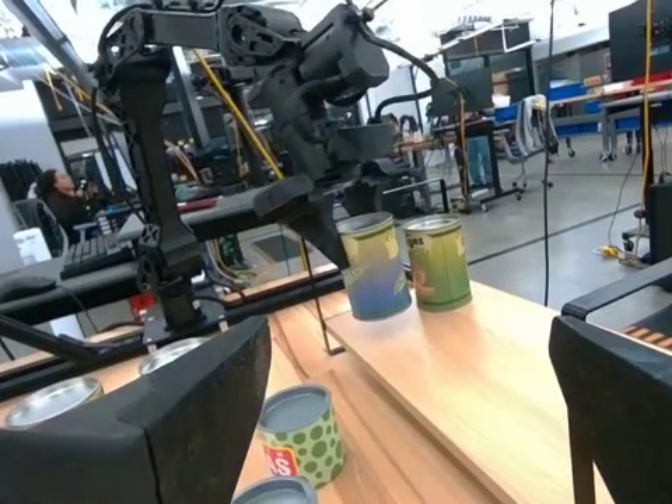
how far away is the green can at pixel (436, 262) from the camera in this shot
Approximately 50.0 cm.
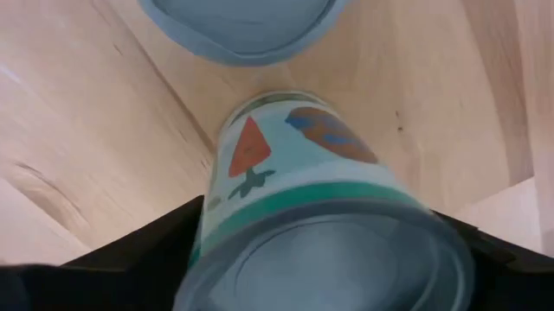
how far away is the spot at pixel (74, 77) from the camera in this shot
Approximately 11.3 cm.
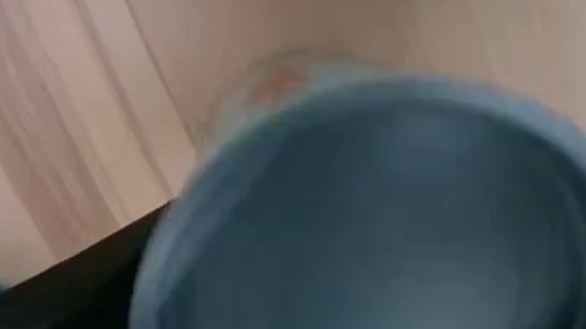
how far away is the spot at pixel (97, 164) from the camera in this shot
Approximately 18.5 cm.
